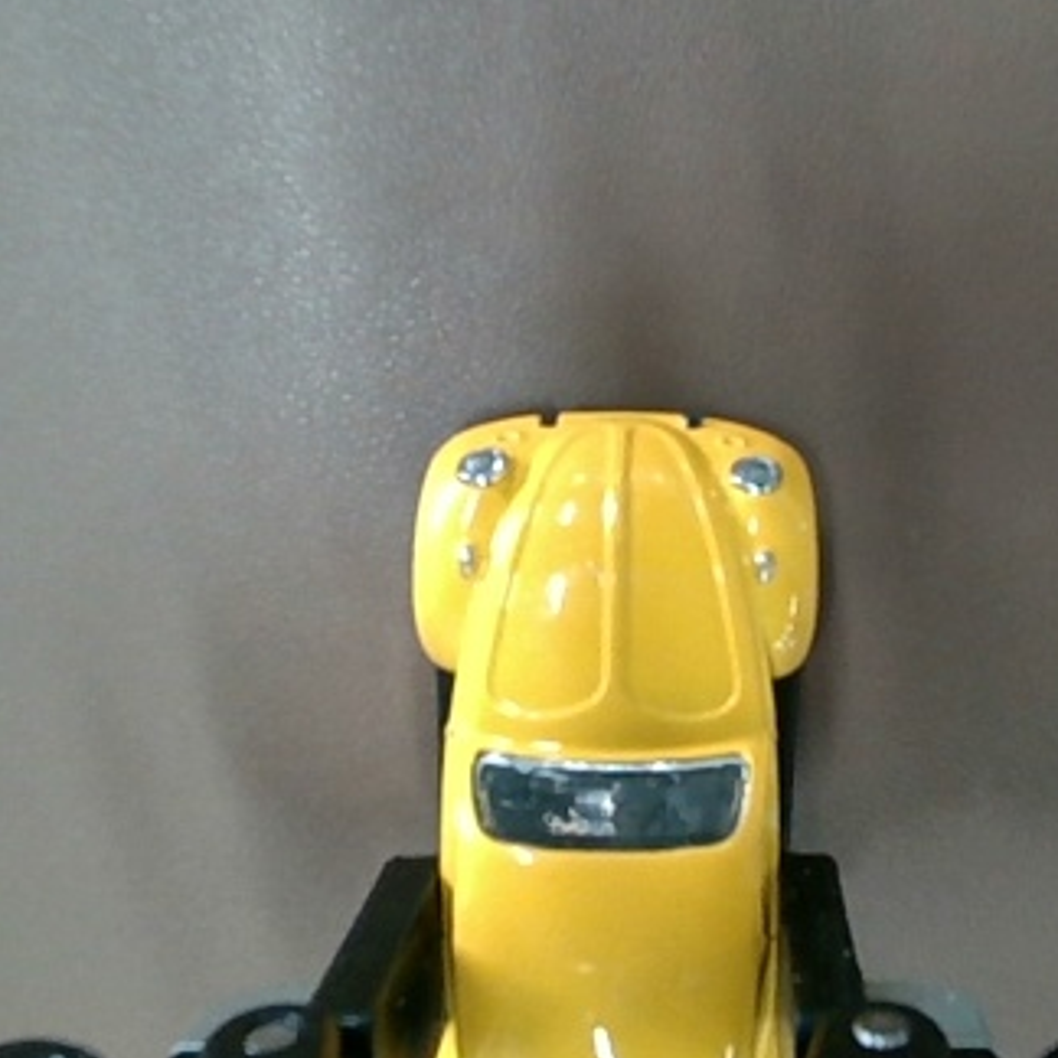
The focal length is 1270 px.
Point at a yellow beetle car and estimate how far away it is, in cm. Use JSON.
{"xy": [615, 560], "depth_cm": 13.4}
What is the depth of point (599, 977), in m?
0.13
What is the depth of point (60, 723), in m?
0.16
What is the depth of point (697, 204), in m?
0.15
